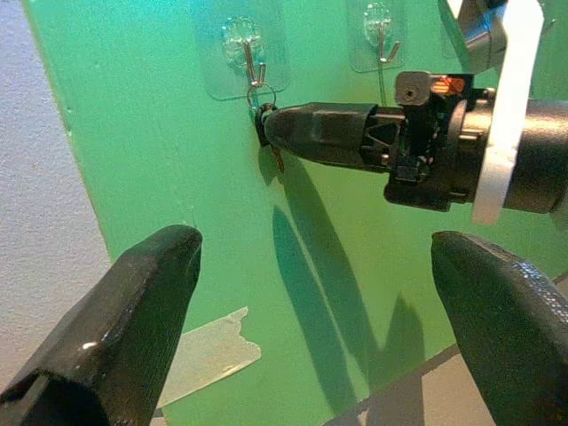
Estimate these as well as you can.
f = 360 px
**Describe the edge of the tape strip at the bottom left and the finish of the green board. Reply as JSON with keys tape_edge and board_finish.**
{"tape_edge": "torn, jagged", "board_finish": "plain, slightly glossy"}

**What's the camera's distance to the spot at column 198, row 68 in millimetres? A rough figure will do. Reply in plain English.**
Seen from the camera, the spot at column 198, row 68 lies at a depth of 193 mm.

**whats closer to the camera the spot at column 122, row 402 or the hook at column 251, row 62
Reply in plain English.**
Between the spot at column 122, row 402 and the hook at column 251, row 62, the lens is nearest to the spot at column 122, row 402.

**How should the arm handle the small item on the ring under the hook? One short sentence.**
Grip it gently and lift the ring clear of the hook's tip before pulling it away from the board.

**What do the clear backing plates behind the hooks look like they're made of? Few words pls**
Clear plastic

